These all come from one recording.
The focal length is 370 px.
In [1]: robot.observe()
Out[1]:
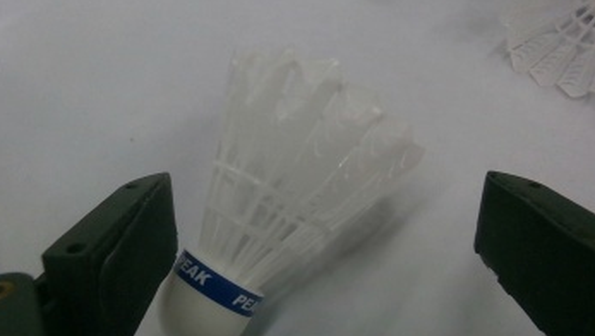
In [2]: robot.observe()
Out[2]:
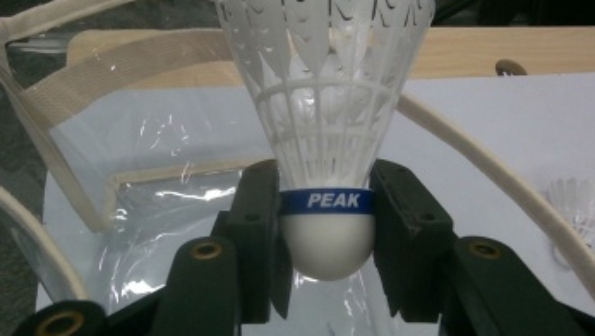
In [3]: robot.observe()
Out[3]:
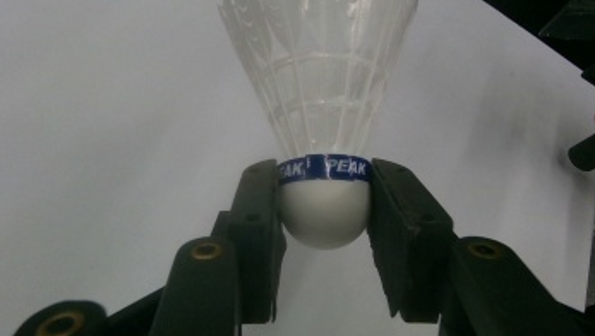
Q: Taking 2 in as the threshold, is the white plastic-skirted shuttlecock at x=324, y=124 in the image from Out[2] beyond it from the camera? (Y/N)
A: Y
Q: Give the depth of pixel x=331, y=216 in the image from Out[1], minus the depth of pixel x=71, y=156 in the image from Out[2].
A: -4.8 in
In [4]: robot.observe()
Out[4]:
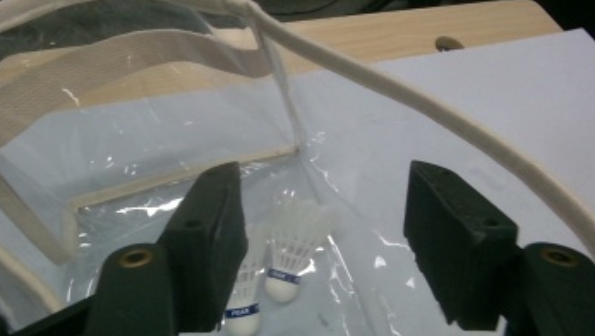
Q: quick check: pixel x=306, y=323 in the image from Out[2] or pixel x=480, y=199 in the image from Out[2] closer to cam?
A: pixel x=306, y=323 in the image from Out[2]
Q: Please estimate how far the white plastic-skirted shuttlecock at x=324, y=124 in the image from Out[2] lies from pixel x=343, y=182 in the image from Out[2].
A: 0.6 in
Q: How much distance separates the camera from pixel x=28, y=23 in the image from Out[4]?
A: 8.1 in
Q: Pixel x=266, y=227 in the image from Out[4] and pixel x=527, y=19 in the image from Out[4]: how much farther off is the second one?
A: 12.0 in
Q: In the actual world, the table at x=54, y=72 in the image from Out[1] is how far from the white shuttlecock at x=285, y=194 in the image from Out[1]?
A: 5.6 in
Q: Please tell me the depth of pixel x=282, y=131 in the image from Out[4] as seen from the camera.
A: 14.6 in
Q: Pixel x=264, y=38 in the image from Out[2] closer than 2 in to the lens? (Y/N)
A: N
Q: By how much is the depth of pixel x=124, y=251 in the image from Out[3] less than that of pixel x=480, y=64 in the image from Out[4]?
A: 12.2 in
